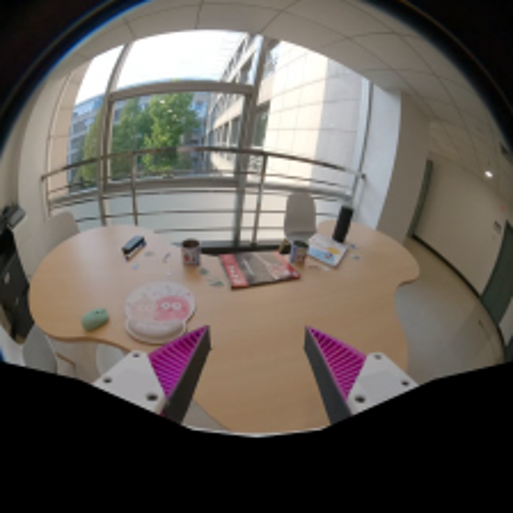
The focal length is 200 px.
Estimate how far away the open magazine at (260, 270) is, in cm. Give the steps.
Real size ~ 28.2 cm
Edge pixels: (225, 270), (296, 270)
Size in pixels = 296 - 225 = 71 px
Distance from the camera = focal length * real size / size in pixels = 200 * 28.2 / 71 = 79.4 cm
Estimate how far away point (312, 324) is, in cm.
56.9
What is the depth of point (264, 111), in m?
1.720
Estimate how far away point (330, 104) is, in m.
1.902
